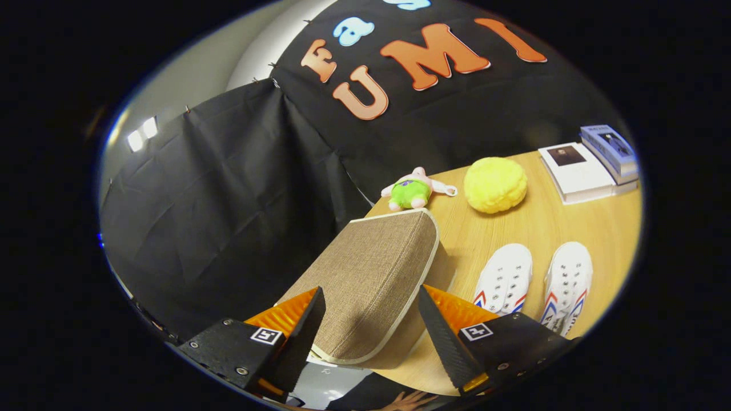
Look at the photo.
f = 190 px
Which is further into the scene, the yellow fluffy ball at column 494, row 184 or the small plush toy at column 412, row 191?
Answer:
The small plush toy
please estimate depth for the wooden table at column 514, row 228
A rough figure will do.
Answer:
31 cm
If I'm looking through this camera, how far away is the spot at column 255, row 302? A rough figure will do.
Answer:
76 cm
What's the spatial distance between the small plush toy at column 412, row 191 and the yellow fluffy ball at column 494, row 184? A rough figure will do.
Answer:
27 cm
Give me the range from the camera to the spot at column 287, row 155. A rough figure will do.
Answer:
100 cm
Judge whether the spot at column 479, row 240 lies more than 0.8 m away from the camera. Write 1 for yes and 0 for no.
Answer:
0
